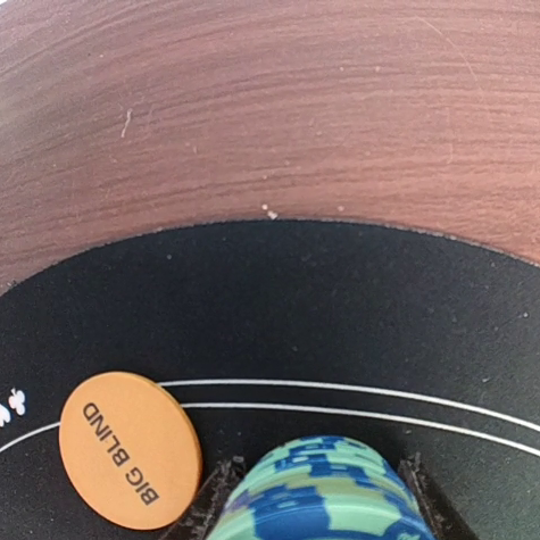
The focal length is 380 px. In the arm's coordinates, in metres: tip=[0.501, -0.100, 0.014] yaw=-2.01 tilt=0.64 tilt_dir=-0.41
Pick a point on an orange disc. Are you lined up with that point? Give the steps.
Orange disc: pixel (129, 440)
Where the gripper would land if it went straight down: (321, 479)
Error right in the picture ≈ -0.054 m
Error up in the picture ≈ 0.008 m
Picture right, in the arm's axes = (cos(yaw), sin(yaw)) = (cos(-2.01), sin(-2.01)) = (-0.425, -0.905)
Picture up, in the arm's axes = (-sin(yaw), cos(yaw)) = (0.905, -0.425)
Move = error right × picture right + error up × picture up = -0.054 × (-0.425, -0.905) + 0.008 × (0.905, -0.425) = (0.030, 0.045) m
New position = tip + move = (0.501, -0.100) + (0.030, 0.045) = (0.531, -0.055) m
Distance to move = √(0.030² + 0.045²) = 0.054 m
Lined up (within 0.02 m)? 0.054 ≥ 0.02, so no
